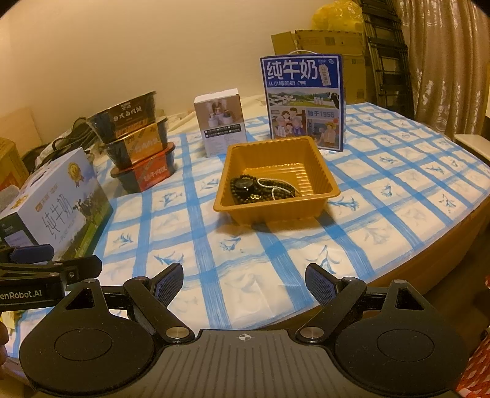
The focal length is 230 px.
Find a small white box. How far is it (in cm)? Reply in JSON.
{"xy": [218, 111], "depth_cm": 60.9}
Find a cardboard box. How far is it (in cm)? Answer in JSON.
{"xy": [62, 208], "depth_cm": 35.1}
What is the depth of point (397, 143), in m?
0.60
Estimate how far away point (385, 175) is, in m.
0.47
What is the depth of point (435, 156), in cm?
50.7
